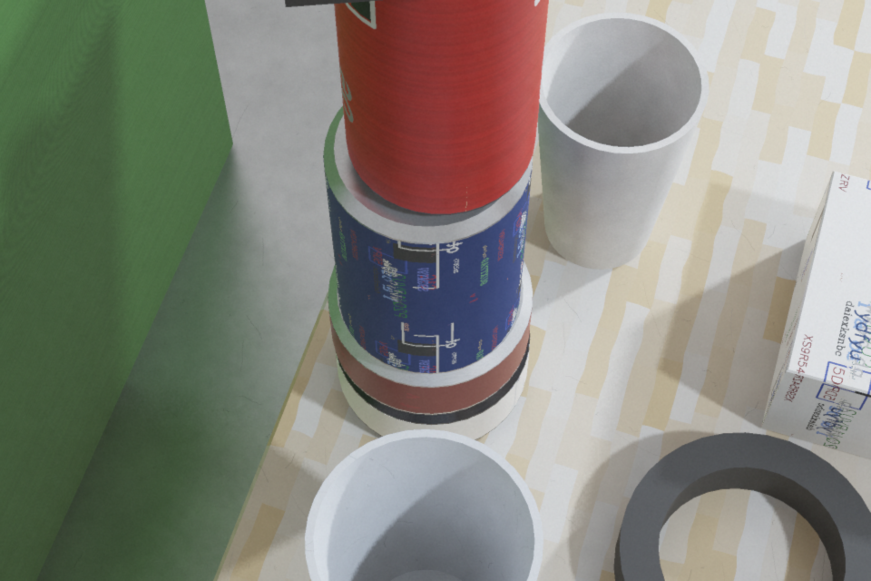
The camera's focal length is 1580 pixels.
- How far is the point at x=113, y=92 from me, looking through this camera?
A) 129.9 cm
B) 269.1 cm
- A) 129.9 cm
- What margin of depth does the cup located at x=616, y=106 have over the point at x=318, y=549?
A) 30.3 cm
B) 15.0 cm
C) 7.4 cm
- B) 15.0 cm
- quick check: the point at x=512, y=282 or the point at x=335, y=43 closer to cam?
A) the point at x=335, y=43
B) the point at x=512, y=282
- B) the point at x=512, y=282
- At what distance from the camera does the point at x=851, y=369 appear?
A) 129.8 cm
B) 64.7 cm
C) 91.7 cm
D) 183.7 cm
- B) 64.7 cm
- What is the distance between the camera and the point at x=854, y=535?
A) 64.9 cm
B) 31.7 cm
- A) 64.9 cm
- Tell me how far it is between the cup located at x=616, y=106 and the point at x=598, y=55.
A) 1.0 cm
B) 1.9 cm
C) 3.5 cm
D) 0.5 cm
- C) 3.5 cm
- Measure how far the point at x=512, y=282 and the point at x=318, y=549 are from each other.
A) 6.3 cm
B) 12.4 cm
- B) 12.4 cm
